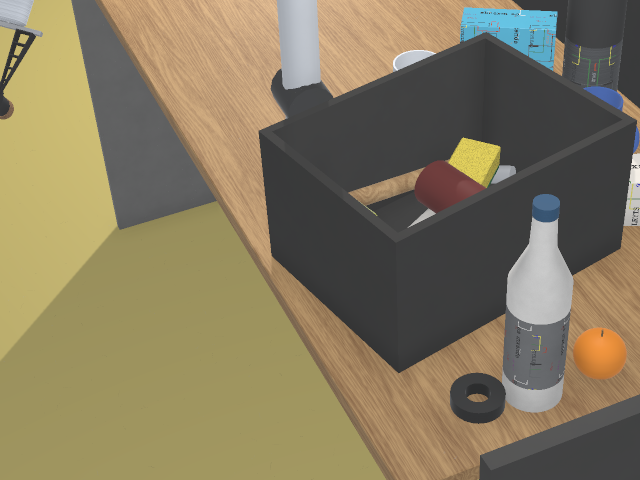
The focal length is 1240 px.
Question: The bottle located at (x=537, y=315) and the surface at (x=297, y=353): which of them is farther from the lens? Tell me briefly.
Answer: Probably the surface at (x=297, y=353).

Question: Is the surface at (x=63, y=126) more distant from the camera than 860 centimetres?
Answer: no

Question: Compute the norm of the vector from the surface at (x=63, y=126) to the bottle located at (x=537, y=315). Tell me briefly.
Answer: About 231 centimetres, straight-line.

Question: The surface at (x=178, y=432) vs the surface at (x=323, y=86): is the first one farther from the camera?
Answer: yes

